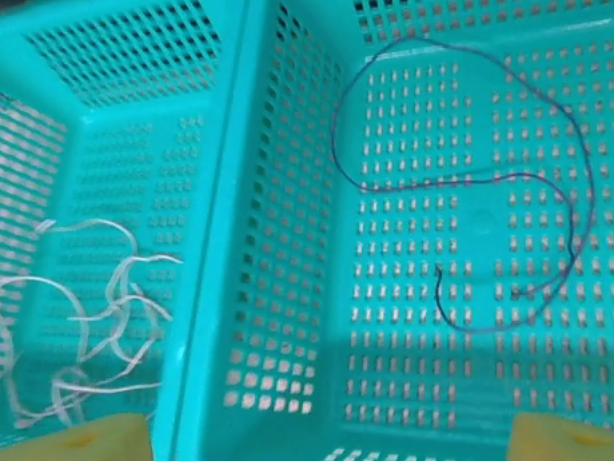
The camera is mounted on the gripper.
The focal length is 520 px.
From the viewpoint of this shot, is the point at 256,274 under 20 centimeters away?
nope
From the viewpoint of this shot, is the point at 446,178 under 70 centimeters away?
yep
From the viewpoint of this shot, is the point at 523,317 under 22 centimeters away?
nope
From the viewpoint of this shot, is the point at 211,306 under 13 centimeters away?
nope
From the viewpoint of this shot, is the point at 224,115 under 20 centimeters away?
nope
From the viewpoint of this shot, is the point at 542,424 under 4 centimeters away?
nope
